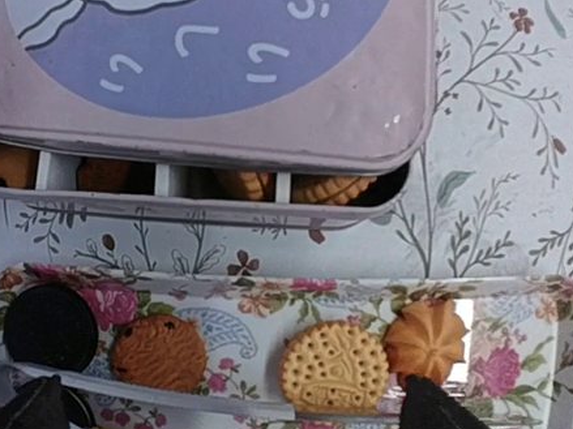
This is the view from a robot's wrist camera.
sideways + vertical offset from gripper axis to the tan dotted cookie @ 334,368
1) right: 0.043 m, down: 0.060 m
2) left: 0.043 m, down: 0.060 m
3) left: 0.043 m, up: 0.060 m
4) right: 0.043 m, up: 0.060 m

1) right: 0.043 m, down: 0.060 m

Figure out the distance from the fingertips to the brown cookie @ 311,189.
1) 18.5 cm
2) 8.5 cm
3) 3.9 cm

2) 8.5 cm

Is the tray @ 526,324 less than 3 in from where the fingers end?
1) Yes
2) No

2) No

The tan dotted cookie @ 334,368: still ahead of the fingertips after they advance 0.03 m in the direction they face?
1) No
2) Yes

2) Yes

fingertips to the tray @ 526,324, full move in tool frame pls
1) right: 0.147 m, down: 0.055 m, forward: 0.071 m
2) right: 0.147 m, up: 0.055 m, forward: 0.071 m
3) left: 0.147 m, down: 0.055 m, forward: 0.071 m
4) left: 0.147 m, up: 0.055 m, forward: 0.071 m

1) right: 0.147 m, down: 0.055 m, forward: 0.071 m

